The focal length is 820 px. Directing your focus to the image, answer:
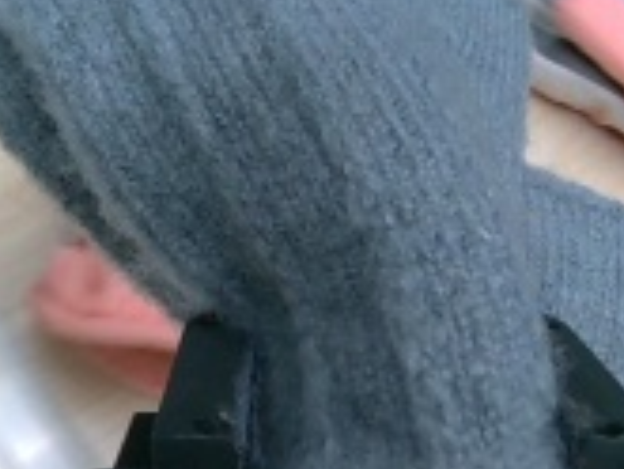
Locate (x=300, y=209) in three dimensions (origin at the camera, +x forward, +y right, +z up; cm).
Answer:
(8.6, -0.1, 0.2)

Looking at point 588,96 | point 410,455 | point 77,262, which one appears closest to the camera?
point 410,455

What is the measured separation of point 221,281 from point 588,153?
0.360 metres

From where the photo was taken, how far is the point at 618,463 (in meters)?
0.077

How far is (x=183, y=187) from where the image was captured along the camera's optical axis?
91 millimetres

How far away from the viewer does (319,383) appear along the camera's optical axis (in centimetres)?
8.5

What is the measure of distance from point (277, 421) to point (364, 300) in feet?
0.054

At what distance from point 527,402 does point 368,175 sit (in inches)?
1.08

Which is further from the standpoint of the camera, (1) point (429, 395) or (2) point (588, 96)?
(2) point (588, 96)

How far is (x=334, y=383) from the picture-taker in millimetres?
84

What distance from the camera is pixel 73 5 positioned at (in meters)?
0.092

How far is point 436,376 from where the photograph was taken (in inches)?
3.09

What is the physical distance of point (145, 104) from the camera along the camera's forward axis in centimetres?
9.1

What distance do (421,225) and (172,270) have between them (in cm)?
3.0

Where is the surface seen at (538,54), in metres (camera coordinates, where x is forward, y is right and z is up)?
(0.414, 0.111, 0.087)

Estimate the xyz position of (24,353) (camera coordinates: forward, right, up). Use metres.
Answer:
(0.304, -0.108, -0.045)

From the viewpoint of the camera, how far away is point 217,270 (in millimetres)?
94

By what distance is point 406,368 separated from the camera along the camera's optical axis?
0.260 feet

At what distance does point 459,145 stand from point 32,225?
0.278 meters

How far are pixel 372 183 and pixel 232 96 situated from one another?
0.018 m

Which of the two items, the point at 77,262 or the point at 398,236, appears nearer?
the point at 398,236

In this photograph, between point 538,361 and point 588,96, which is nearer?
point 538,361

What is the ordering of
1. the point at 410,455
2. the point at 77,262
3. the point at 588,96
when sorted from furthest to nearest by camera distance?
the point at 588,96, the point at 77,262, the point at 410,455
